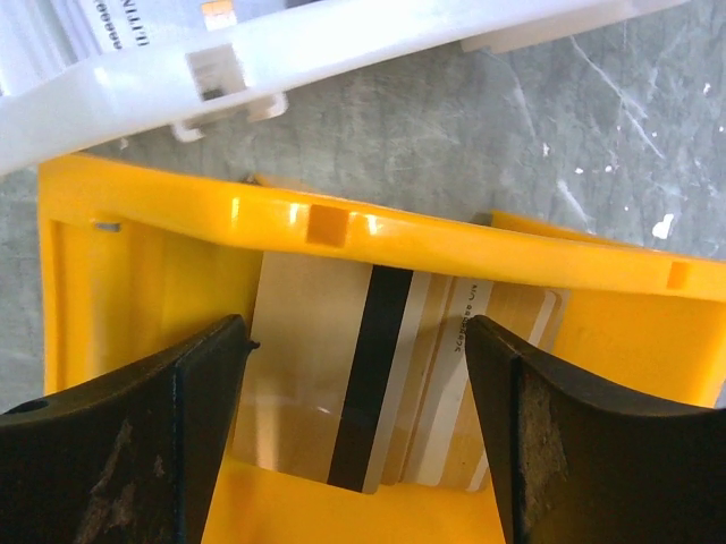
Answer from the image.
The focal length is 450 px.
I want to know how far point (388, 311) is from the camera. Answer in centimeters. Roughly is fine. Reply in plain English. -> Point (388, 311) sits 14 cm from the camera.
What depth would a depth sensor at the camera report for point (698, 340) in centimeters? Roughly is fine. Reply in plain English. -> The depth at point (698, 340) is 13 cm.
Judging by depth only, is point (266, 346) nearer to the viewer than point (701, 160)? Yes or no? -> Yes.
How far is it from point (698, 340) over to point (84, 385) in centimeters? Roughly is fine. Reply in plain English. -> In the real scene, point (698, 340) and point (84, 385) are separated by 16 cm, point to point.
Next: point (178, 508) or point (477, 477), which is closer to the camera? Reply in plain English. -> In this photo, of point (178, 508) and point (477, 477), the one closer to the camera is point (178, 508).
What depth would a depth sensor at the camera report for point (84, 385) in centimeters? Roughly is fine. Reply in plain English. -> Measured from the camera, point (84, 385) is 8 cm away.
What is the direct line distance between point (178, 508) and point (388, 311) in centimeters? Roughly is fine. Reply in plain English. -> Measured in 3D, the distance from point (178, 508) to point (388, 311) is 8 cm.
